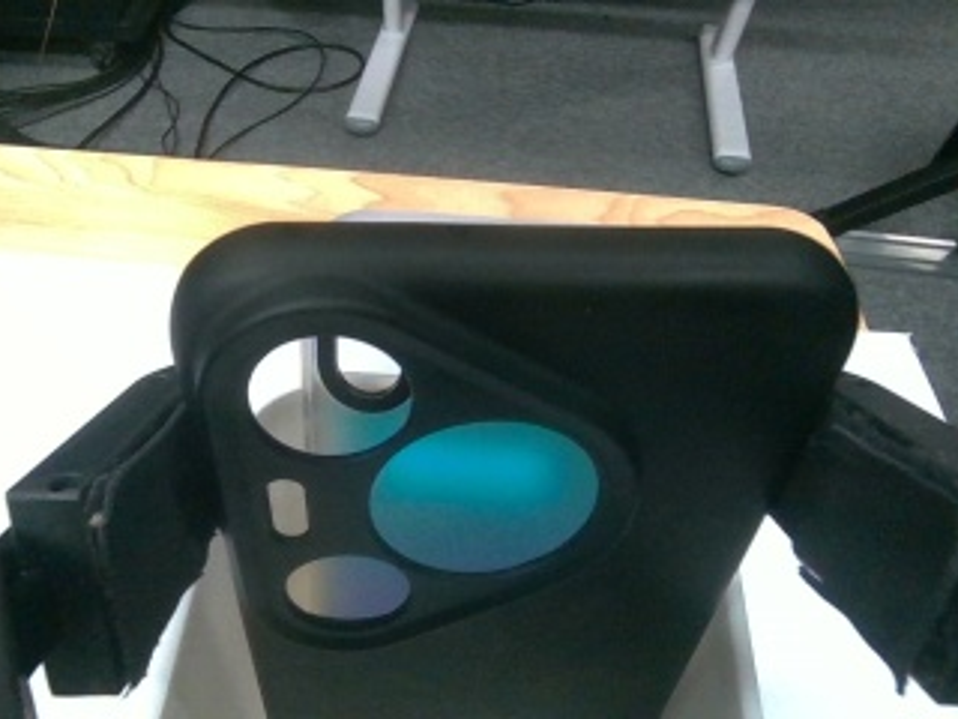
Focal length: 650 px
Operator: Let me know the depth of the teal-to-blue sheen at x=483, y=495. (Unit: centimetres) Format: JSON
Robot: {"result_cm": 8.2}
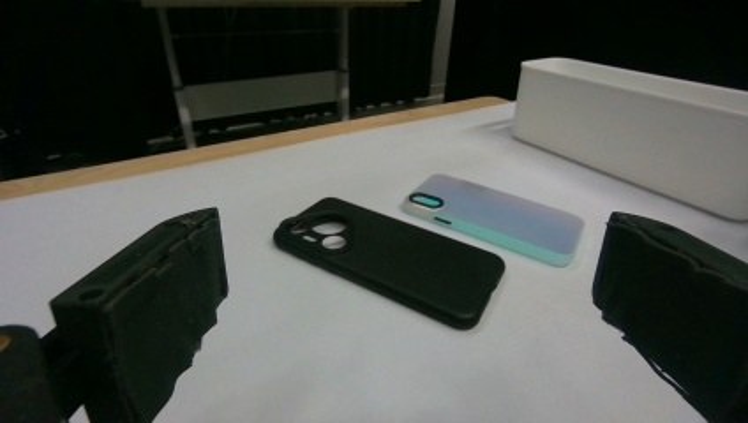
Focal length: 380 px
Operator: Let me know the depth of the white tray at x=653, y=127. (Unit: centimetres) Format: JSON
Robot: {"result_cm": 37.4}
